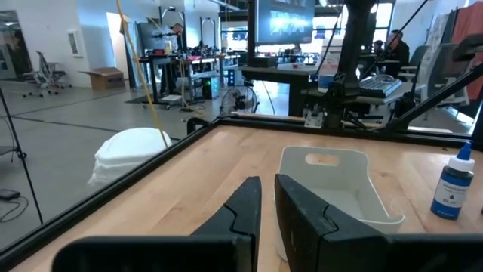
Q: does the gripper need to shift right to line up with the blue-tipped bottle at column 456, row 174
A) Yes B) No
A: A) Yes
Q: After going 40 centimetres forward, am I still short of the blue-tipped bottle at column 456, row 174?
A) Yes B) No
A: B) No
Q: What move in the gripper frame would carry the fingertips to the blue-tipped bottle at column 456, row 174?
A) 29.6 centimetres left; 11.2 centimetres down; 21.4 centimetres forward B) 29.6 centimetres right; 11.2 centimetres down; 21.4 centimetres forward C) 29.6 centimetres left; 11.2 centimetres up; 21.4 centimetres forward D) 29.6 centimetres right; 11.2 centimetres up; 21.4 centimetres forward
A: B) 29.6 centimetres right; 11.2 centimetres down; 21.4 centimetres forward
